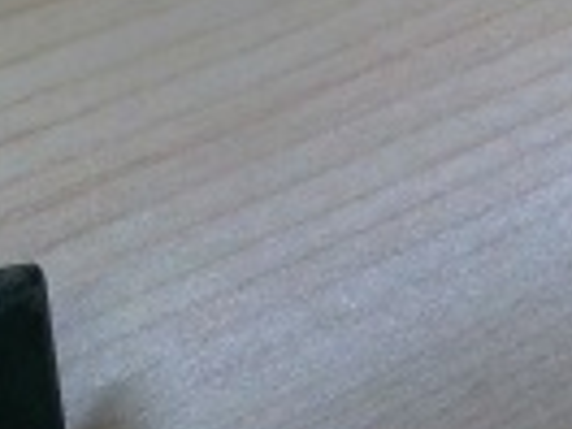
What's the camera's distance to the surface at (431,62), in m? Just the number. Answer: 0.123
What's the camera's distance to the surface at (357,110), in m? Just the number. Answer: 0.120
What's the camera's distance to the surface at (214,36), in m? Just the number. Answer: 0.128
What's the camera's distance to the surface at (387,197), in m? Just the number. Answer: 0.114
